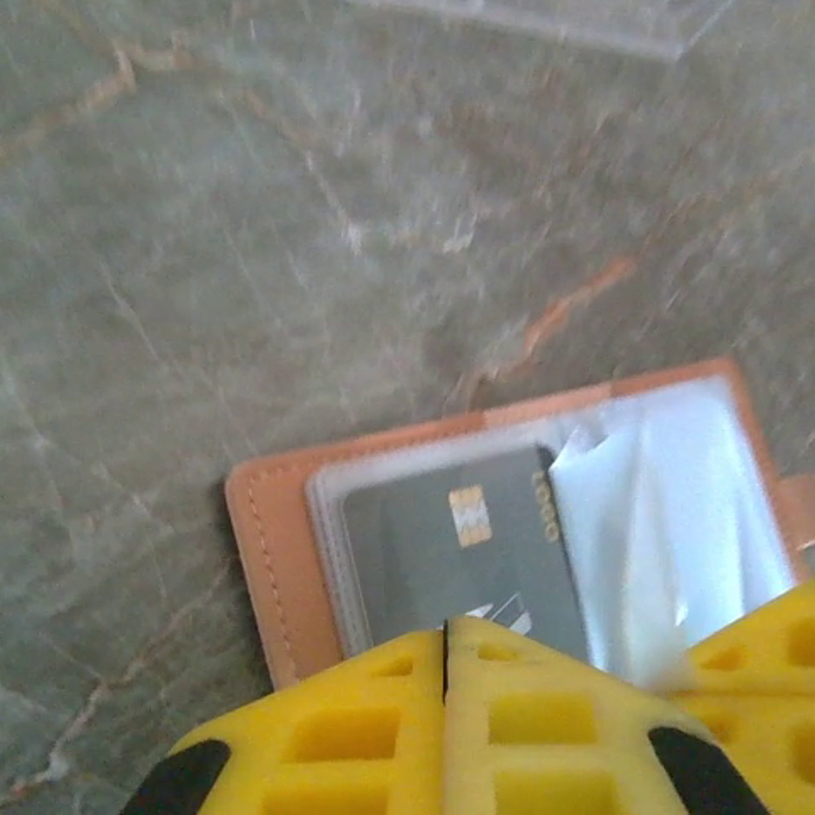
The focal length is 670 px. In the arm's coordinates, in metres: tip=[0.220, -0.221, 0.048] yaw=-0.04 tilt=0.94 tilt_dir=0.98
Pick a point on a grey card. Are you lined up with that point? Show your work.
Grey card: at (457, 542)
Where the gripper would land if lowered vertically: (353, 649)
Error right in the picture ≈ 0.021 m
Error up in the picture ≈ 0.020 m
Picture right, in the arm's axes = (cos(yaw), sin(yaw)) = (cos(-0.04), sin(-0.04)) = (0.999, -0.040)
Picture up, in the arm's axes = (-sin(yaw), cos(yaw)) = (0.040, 0.999)
Move = error right · picture right + error up · picture up = 0.021 · (0.999, -0.040) + 0.020 · (0.040, 0.999) = (0.022, 0.019) m
New position = tip + move = (0.220, -0.221) + (0.022, 0.019) = (0.242, -0.202) m
Length of the move = √(0.022² + 0.019²) = 0.029 m
Lined up (within 0.02 m)? 0.029 ≥ 0.02, so no
